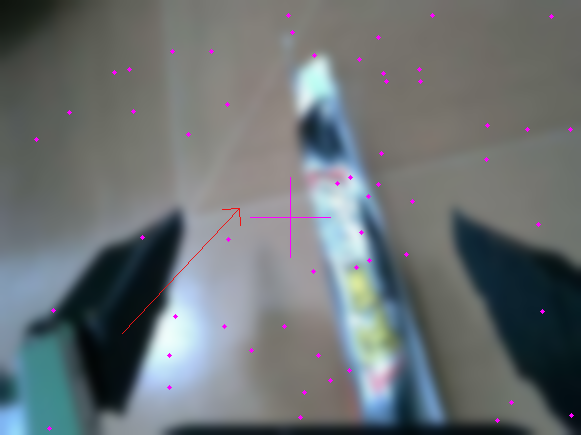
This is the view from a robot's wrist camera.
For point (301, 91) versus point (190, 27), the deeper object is point (190, 27).
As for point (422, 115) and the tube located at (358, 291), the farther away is point (422, 115).
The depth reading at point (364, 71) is 23.9 centimeters.
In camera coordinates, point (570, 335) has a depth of 7.1 centimeters.
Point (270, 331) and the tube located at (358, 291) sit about 6.2 centimeters from each other.
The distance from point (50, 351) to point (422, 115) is 24.1 centimeters.
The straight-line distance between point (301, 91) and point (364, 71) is 7.4 centimeters.
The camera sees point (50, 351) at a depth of 5.9 centimeters.
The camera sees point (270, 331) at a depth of 19.8 centimeters.
